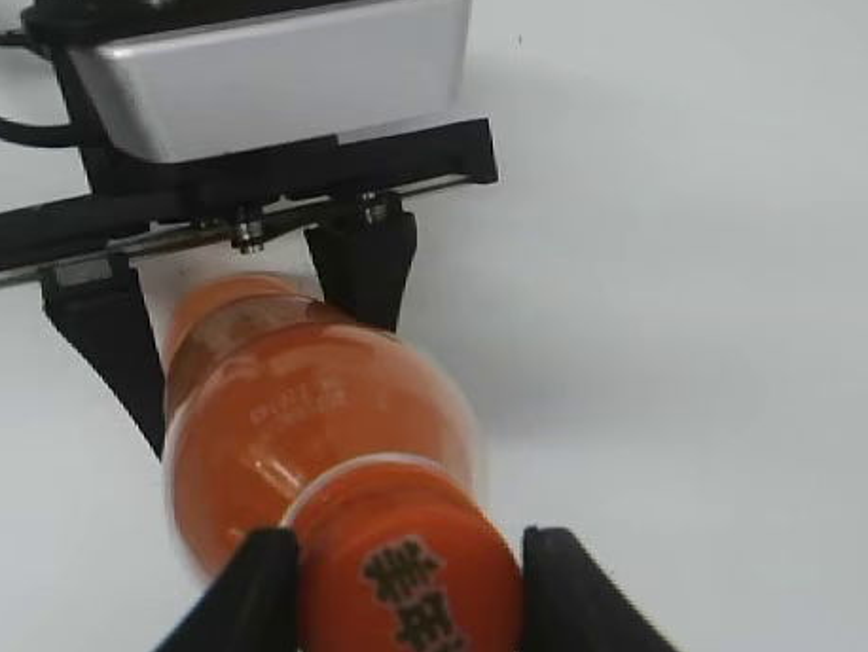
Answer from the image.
**how far away is the small orange screw cap near (414, 620) from the camera in this shot
Measure in m. A rough figure will do. Just the number.**
0.10

